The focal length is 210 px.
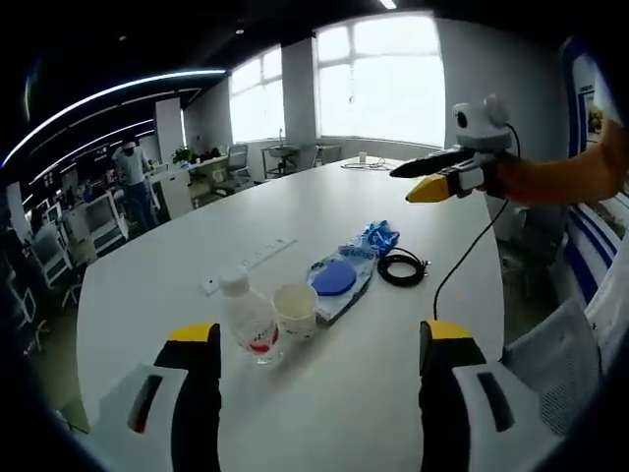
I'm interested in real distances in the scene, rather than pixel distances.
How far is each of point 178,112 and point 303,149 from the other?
496.5cm

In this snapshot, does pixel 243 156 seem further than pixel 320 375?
Yes

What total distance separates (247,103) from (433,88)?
3414mm

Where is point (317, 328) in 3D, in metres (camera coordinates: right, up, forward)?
(-0.003, -0.160, 0.324)

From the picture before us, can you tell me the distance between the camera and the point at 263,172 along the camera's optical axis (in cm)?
338.2

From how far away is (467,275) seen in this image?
0.40 m

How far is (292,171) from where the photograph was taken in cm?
300.5

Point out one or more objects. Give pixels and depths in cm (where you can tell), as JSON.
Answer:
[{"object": "crumpled blue wrapper", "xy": [377, 237], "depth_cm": 53.6}, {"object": "flat plastic packet", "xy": [346, 300], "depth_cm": 36.4}, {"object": "clear plastic bottle", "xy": [249, 324]}, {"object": "white power strip", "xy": [251, 265], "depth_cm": 48.6}, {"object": "paper cup", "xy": [295, 311], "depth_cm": 28.0}, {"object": "coiled black cable", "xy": [399, 265]}]

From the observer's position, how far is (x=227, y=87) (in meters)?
3.48

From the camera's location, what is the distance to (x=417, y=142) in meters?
2.03

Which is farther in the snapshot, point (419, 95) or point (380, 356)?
point (419, 95)

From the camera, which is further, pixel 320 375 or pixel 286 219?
pixel 286 219

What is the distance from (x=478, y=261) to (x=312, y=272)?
447 mm

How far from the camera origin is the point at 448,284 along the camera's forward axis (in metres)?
0.38

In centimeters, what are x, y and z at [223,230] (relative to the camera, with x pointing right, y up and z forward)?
(-33.0, 1.2, 65.7)

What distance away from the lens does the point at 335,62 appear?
2090 mm

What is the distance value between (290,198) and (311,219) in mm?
255

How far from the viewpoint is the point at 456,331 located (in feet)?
0.28
